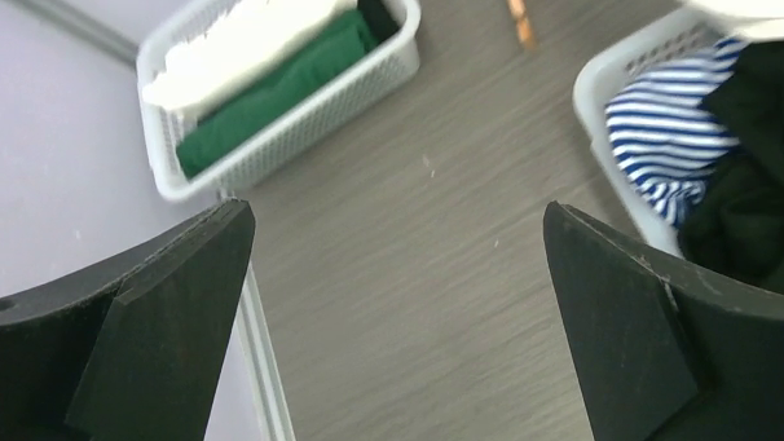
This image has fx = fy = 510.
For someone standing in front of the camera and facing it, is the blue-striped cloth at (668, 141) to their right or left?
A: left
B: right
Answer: A: left
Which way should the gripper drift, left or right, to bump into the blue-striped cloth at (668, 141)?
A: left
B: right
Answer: B: right
